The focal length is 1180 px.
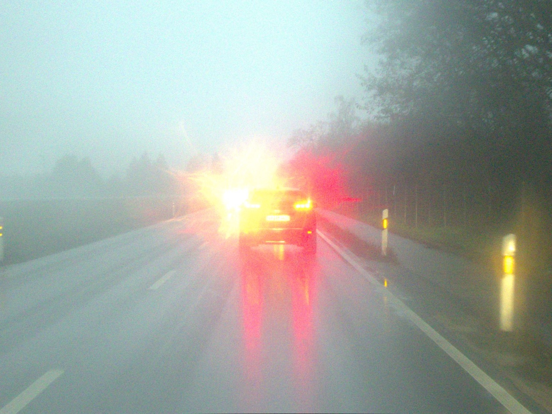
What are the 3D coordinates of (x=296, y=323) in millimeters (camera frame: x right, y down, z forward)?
(440, 2497, 25451)

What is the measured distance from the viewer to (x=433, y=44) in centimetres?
2778

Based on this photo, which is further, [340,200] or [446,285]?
[340,200]

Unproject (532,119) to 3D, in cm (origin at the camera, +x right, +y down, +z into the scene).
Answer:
(693, -234, 3192)

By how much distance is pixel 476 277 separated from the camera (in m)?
13.0

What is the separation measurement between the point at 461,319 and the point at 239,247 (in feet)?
39.7

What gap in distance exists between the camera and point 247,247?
25541mm

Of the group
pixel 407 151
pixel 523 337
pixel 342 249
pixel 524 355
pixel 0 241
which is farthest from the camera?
pixel 407 151

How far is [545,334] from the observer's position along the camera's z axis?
11522 millimetres

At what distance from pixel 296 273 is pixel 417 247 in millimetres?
3111

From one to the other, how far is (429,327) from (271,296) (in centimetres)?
1238

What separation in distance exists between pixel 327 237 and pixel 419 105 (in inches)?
407

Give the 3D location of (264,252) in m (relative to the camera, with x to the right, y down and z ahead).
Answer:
(-0.24, 0.98, 25.52)

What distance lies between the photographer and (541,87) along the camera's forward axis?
2972cm

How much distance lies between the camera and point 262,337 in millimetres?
25550

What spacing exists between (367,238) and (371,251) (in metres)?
0.34

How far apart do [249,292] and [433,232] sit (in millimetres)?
4549

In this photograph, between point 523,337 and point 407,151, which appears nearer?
point 523,337

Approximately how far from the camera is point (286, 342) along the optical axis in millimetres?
25175

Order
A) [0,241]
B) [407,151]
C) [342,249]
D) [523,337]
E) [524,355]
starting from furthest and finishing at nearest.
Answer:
[407,151] → [0,241] → [342,249] → [523,337] → [524,355]

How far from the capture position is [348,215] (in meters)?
25.6

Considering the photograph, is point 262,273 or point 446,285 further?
point 262,273

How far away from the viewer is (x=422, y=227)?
26921mm
